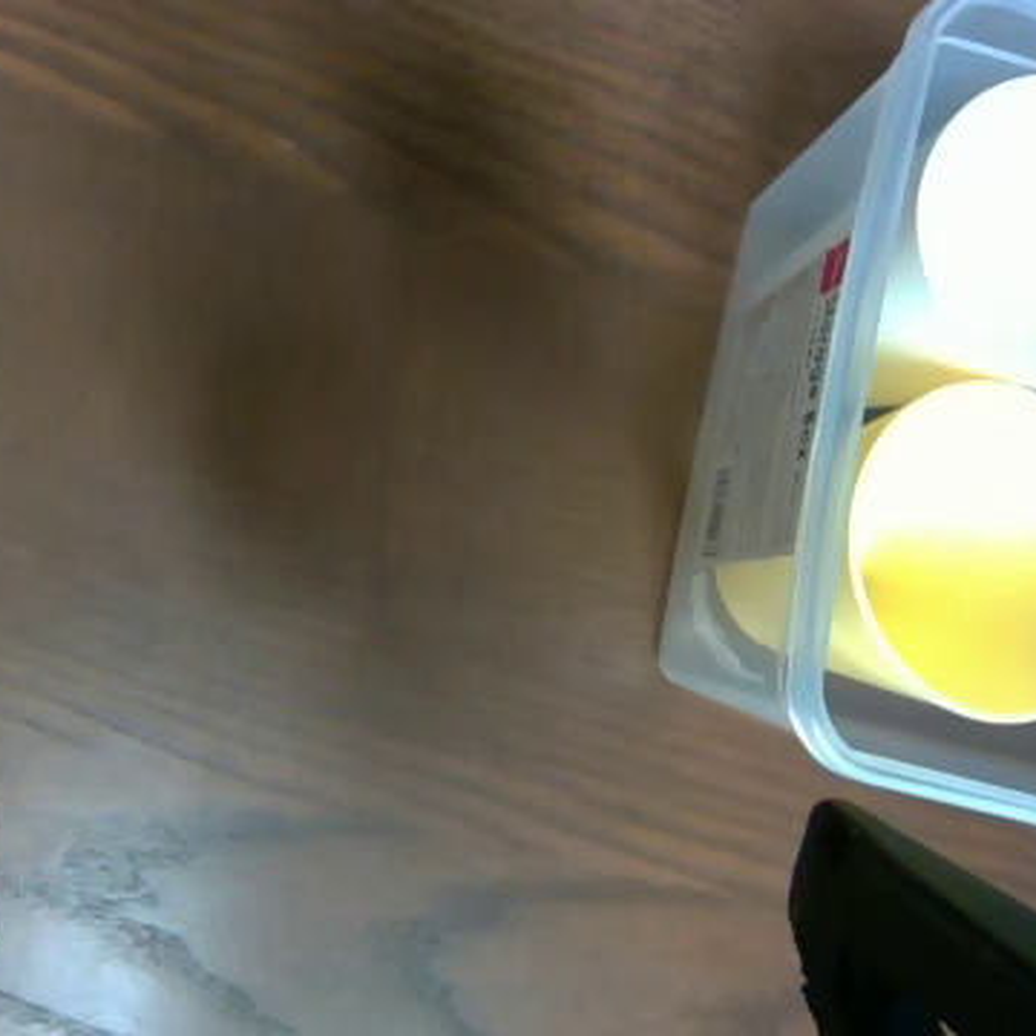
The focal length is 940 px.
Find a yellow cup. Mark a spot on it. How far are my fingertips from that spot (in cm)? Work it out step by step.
Where the fingertips would meet: at (369, 849), depth: about 9.5 cm
Yellow cup: at (994, 551), depth: about 24.1 cm
Ahead = object depth - fingertip depth = 24.1 - 9.5 = 14.6 cm
Right of the fingertips: about 16.0 cm
Down from the fingertips: about -2.5 cm
Straight-line distance = sqrt(ahead^2 + right^2 + down^2) = sqrt(14.6^2 + 16.0^2 + (-2.5)^2) = 21.8 cm
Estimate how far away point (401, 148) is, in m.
0.293
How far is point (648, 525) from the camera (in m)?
0.294
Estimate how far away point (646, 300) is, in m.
0.300
